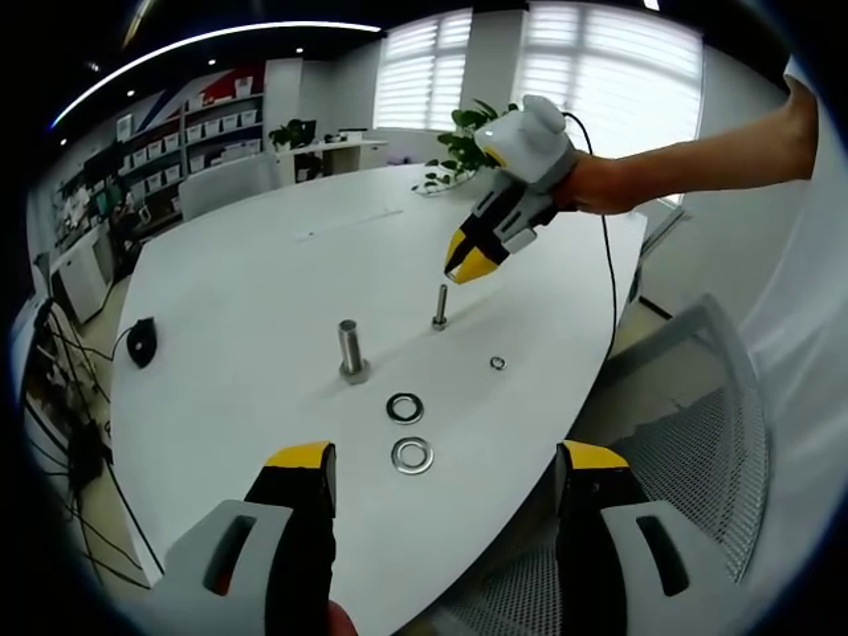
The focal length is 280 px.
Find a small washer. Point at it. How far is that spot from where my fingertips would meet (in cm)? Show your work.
Where the fingertips would meet: at (445, 456), depth ≈ 11.6 cm
Small washer: at (395, 398), depth ≈ 27.0 cm
Ahead = object depth - fingertip depth = 27.0 - 11.6 = 15.4 cm
Right of the fingertips ≈ -4.5 cm
Down from the fingertips ≈ 1.4 cm
Straight-line distance = √(ahead² + right² + down²) = √(15.4² + (-4.5)² + 1.4²) = 16.1 cm
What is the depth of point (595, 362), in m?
0.335
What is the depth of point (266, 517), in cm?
5.4
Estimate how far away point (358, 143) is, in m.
2.476
